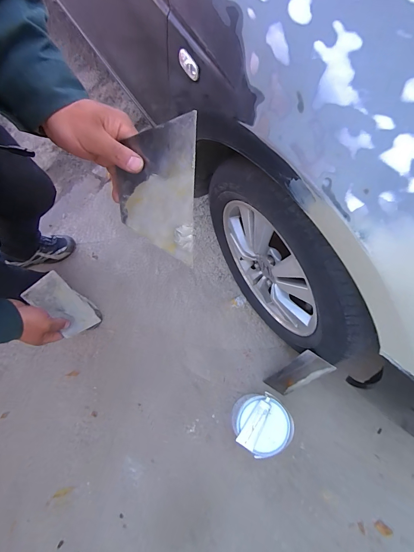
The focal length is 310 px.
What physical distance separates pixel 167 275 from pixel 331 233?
80.0 cm

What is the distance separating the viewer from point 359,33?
38.3 centimetres

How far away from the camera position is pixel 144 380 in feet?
3.55

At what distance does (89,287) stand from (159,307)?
0.911ft

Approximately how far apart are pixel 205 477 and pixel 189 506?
0.09 meters

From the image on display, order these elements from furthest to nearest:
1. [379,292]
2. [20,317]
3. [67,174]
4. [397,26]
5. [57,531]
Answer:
[67,174] > [57,531] > [20,317] > [379,292] > [397,26]

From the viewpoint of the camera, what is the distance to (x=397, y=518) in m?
0.98

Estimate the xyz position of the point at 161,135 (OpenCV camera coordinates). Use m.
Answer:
(-0.051, -0.155, 0.335)

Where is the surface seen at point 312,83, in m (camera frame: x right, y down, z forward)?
(0.149, -0.271, 0.425)

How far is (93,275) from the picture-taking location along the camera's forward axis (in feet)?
3.91

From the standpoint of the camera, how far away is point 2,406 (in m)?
1.05

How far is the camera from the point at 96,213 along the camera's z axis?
4.299 ft

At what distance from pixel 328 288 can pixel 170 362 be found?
2.180ft

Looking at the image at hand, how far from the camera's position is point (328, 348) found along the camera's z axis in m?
0.75

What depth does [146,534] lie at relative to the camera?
95.7cm

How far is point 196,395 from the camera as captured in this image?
1073mm

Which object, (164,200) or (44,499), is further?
(44,499)

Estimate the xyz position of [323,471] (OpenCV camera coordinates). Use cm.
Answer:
(38.0, 63.7, 101.3)

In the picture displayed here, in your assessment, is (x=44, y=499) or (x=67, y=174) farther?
(x=67, y=174)

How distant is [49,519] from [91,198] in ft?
3.75

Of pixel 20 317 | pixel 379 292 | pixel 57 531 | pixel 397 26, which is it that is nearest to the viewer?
pixel 397 26

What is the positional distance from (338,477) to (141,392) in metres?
0.70

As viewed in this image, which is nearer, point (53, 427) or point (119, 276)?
point (53, 427)
